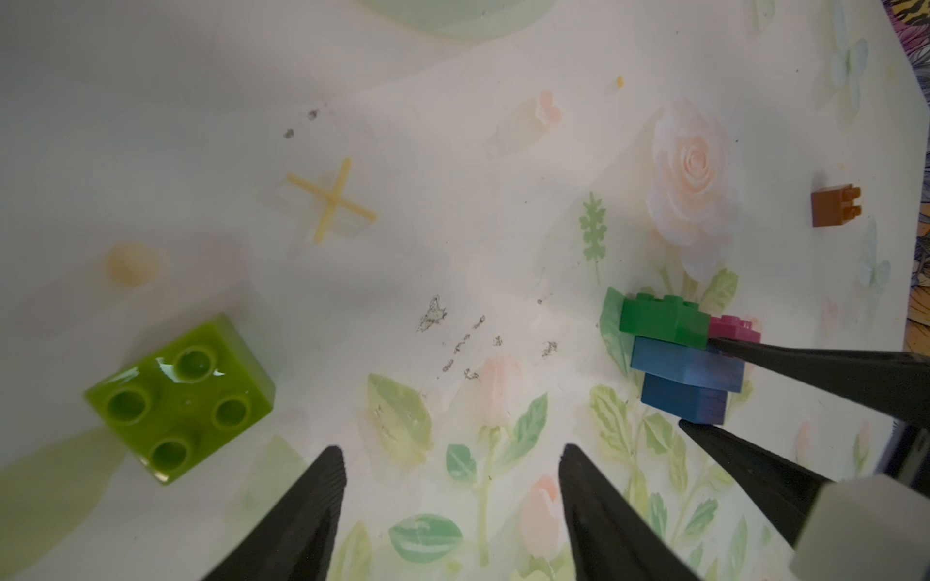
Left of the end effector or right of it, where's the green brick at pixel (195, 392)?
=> Left.
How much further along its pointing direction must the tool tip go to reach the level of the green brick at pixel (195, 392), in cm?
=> 0.6 cm.
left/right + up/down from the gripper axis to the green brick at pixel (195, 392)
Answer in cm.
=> Left by 7.3 cm, up by 2.1 cm.
